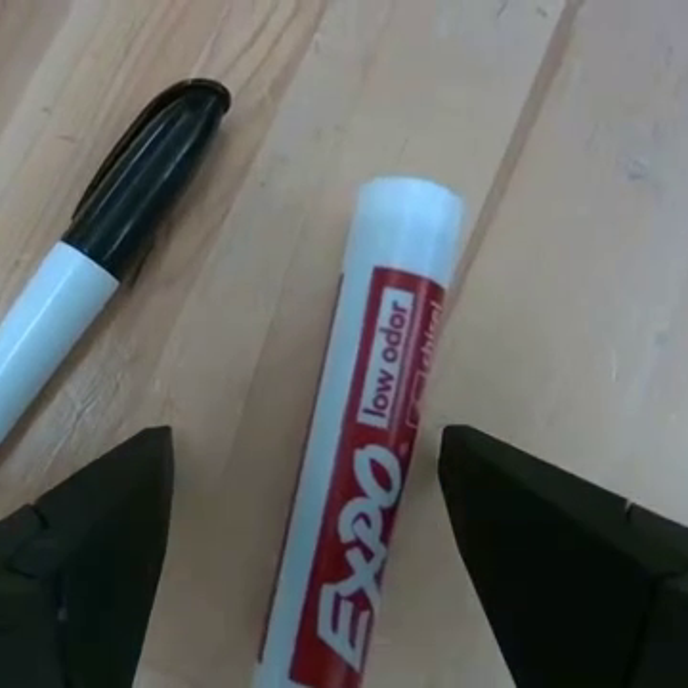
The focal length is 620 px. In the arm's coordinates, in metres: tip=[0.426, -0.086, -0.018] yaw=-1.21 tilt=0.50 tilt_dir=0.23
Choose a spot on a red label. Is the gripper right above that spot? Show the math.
Red label: pixel (364, 459)
Spot straight below the gripper: (313, 458)
Offset right in the picture: about 0.004 m
Offset up in the picture: about 0.001 m
Picture right, in the arm's axes = (cos(yaw), sin(yaw)) = (cos(-1.21), sin(-1.21)) = (0.353, -0.936)
Picture up, in the arm's axes = (-sin(yaw), cos(yaw)) = (0.936, 0.353)
Move = offset right * picture right + offset up * picture up = 0.004 * (0.353, -0.936) + 0.001 * (0.936, 0.353) = (0.002, -0.003) m
Goal = tip + move = (0.426, -0.086) + (0.002, -0.003) = (0.428, -0.089) m
Distance to move = sqrt(0.002^2 + (-0.003)^2) = 0.004 m
Lined up (within 0.02 m)? 0.004 < 0.02, so yes
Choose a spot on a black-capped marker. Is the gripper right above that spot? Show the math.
Black-capped marker: pixel (54, 304)
Spot straight below the gripper: (313, 458)
Offset right in the picture: about -0.042 m
Offset up in the picture: about 0.023 m
Picture right, in the arm's axes = (cos(yaw), sin(yaw)) = (cos(-1.21), sin(-1.21)) = (0.353, -0.936)
Picture up, in the arm's axes = (-sin(yaw), cos(yaw)) = (0.936, 0.353)
Move = offset right * picture right + offset up * picture up = -0.042 * (0.353, -0.936) + 0.023 * (0.936, 0.353) = (0.007, 0.047) m
Goal = tip + move = (0.426, -0.086) + (0.007, 0.047) = (0.433, -0.039) m
Distance to move = sqrt(0.007^2 + 0.047^2) = 0.048 m
Lined up (within 0.02 m)? 0.048 >= 0.02, so no
